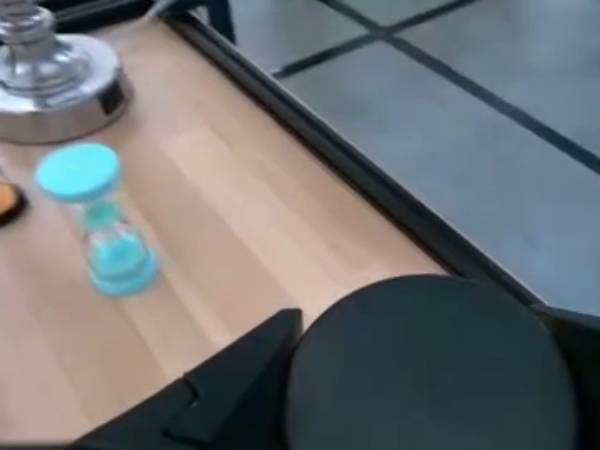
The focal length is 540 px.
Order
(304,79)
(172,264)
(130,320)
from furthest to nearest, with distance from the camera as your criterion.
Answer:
(304,79)
(172,264)
(130,320)

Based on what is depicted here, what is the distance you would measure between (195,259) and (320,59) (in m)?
1.89

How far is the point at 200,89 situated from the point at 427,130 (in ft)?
4.62

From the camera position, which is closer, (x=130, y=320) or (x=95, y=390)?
(x=95, y=390)

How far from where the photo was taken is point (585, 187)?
1.61 meters

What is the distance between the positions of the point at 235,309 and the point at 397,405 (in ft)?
0.99

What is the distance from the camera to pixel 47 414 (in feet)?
1.09

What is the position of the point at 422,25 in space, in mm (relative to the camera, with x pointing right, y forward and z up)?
(530, 2311, 857)

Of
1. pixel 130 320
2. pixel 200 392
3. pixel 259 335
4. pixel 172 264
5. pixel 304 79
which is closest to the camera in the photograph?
pixel 200 392

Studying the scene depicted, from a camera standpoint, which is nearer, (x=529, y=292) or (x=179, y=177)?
(x=529, y=292)

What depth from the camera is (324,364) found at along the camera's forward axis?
0.274 feet

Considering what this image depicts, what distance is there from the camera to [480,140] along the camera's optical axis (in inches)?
70.23

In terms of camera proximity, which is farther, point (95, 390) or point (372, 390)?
point (95, 390)

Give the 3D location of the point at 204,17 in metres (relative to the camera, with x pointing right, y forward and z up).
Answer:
(-0.104, 0.629, 0.231)

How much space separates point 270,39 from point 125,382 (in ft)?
6.91

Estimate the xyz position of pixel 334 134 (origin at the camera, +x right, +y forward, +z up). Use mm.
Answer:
(30, 464, 77)

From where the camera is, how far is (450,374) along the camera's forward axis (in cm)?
8.0

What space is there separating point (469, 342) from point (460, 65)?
7.213 feet

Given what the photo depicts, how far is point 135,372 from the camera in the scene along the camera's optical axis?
0.34m

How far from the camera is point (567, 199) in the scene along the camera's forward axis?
1.59 m

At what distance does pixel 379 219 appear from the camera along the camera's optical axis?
1.378ft

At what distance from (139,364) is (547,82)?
2063 millimetres

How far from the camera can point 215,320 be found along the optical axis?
1.204 ft
